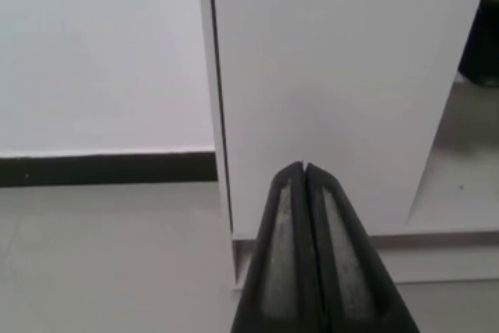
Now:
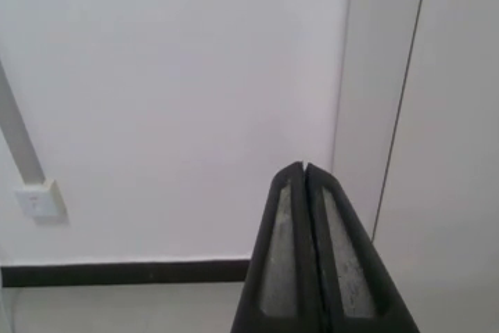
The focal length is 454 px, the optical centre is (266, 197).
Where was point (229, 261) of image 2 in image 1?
[116, 156]
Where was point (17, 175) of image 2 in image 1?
out of view
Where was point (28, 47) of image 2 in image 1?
out of view
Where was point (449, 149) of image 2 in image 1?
out of view
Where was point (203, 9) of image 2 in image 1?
out of view
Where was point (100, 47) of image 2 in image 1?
out of view
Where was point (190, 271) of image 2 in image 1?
[69, 171]
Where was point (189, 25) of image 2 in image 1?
out of view
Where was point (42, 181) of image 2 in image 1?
out of view
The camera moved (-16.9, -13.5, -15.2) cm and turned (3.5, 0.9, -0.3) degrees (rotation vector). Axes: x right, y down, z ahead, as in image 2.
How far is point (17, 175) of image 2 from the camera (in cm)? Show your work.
In image 1: out of view, so can't triangulate
Depth ≈ 68.3 cm
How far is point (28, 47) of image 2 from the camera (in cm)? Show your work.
In image 1: out of view, so can't triangulate
Depth ≈ 57.0 cm
